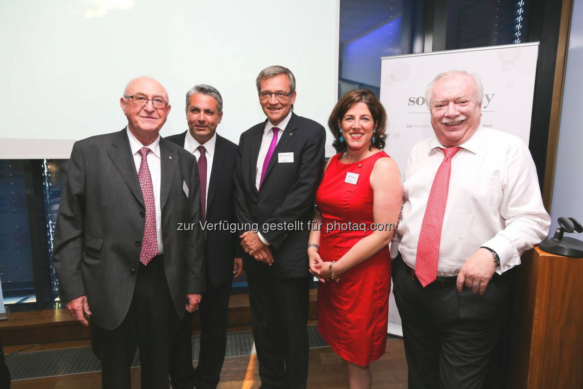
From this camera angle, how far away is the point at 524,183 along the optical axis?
1.18 meters

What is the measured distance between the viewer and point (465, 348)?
49.1 inches

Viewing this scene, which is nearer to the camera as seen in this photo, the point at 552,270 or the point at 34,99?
the point at 552,270

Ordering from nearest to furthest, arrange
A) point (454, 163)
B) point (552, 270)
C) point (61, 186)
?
point (552, 270) → point (454, 163) → point (61, 186)

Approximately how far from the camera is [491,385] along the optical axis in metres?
1.38

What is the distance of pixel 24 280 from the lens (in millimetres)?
2883

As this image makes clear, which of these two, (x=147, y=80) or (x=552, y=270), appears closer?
(x=552, y=270)

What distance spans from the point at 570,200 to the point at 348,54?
228cm

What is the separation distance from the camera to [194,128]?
183cm

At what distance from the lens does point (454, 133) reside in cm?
129

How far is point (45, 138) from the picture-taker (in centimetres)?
232

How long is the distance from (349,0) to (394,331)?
3182mm

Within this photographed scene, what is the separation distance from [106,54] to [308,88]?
157 cm

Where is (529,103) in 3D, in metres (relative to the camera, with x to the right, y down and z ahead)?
(1.72, -0.65, 2.24)

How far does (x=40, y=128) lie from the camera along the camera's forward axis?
90.7 inches

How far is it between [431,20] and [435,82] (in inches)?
90.0

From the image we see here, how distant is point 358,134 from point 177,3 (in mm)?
1843

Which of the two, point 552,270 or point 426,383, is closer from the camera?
point 552,270

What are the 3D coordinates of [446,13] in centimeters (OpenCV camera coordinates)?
(148, -173, 297)

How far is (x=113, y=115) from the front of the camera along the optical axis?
7.93 feet

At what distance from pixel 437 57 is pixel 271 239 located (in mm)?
1973

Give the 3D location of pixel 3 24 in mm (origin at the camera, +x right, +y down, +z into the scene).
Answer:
(-1993, -1179, 2152)

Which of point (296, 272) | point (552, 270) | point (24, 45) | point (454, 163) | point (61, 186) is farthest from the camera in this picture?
point (61, 186)
